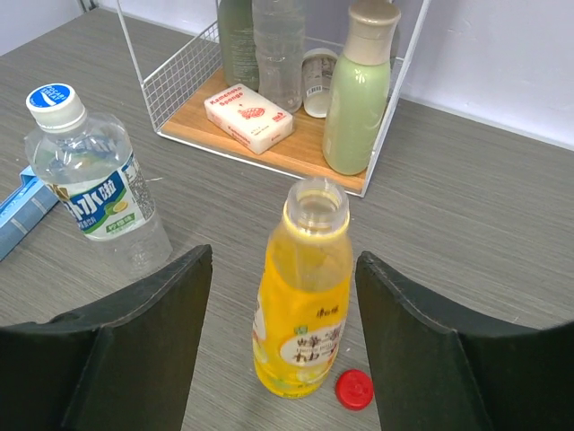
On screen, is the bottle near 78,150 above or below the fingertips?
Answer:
above
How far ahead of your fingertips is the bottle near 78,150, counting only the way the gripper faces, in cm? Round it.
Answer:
11 cm
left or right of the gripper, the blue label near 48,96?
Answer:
left
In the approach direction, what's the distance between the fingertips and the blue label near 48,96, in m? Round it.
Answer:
0.12 m
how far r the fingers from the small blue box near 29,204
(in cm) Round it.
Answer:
37 cm
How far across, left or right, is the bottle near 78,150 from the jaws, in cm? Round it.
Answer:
left 14 cm
